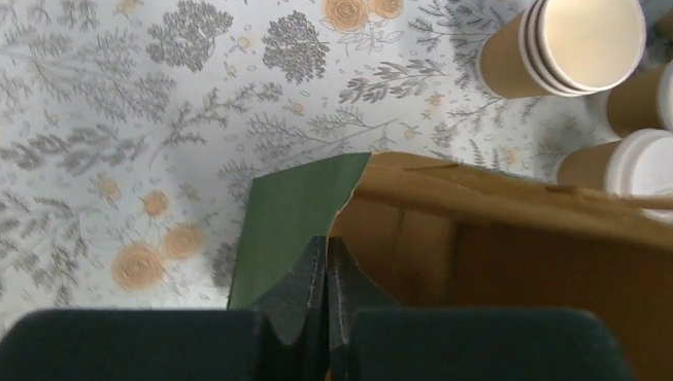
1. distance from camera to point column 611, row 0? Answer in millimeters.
Around 322 millimeters.
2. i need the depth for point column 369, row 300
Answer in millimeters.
Around 90 millimeters.
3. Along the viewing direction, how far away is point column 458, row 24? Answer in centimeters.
Around 42.4 centimeters.
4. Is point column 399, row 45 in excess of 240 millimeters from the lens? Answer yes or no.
Yes.
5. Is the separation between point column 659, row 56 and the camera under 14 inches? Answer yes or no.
No.
